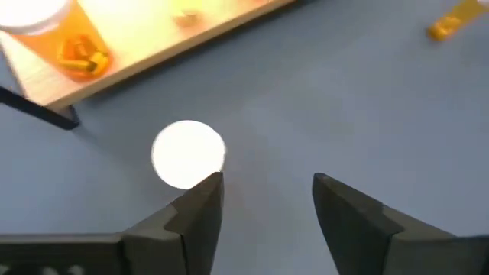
If you swept your eyes down from the top edge of the picture, which of the small bottle at (466, 16) or the white cap at (189, 147) would you come to first? Answer in JSON.
=> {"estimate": "the small bottle"}
Moving from the white cap at (189, 147) to the small bottle at (466, 16), does the horizontal pixel coordinate increase? Answer in JSON.
=> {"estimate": "yes"}
If a box is put right beside the small bottle at (466, 16) on its right-hand side in the picture, is it horizontally closer to the white cap at (189, 147) than the small bottle at (466, 16) is? Answer in JSON.
=> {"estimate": "no"}
Using top-left origin pixel coordinates, which of the white cap at (189, 147) or the small bottle at (466, 16) has the minimum vertical coordinate? Answer in JSON.
=> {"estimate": "the small bottle"}
